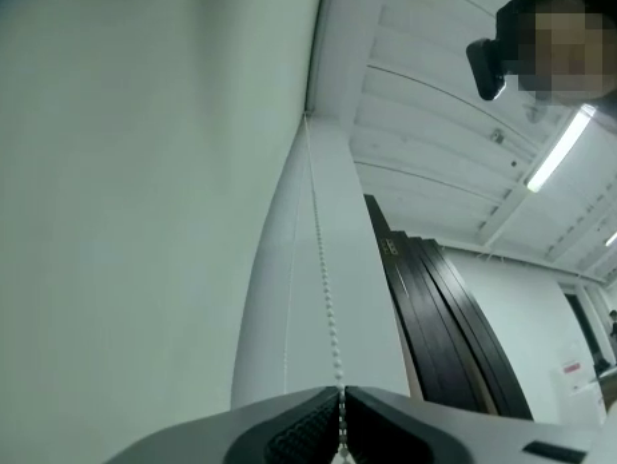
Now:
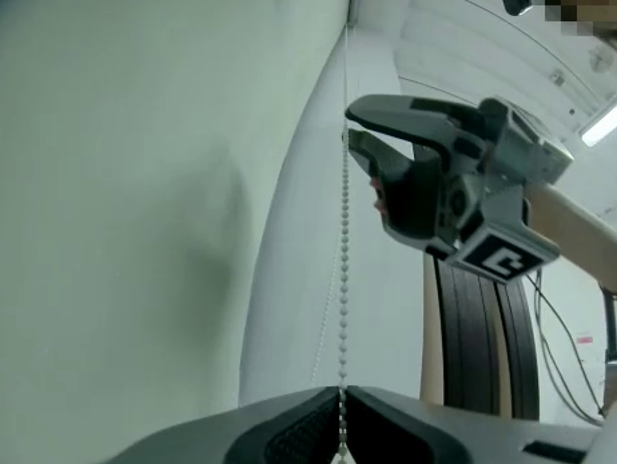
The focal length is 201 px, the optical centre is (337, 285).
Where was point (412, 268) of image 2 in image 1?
hidden
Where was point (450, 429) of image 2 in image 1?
on the gripper
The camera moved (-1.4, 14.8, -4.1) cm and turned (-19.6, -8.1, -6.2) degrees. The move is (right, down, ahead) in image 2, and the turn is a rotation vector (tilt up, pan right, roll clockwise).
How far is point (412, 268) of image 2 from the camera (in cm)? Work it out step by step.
In image 1: hidden, so can't triangulate
Depth ≈ 29.8 cm
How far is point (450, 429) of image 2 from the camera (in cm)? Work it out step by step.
In image 1: it moves with the camera, so can't triangulate
Depth ≈ 5.5 cm
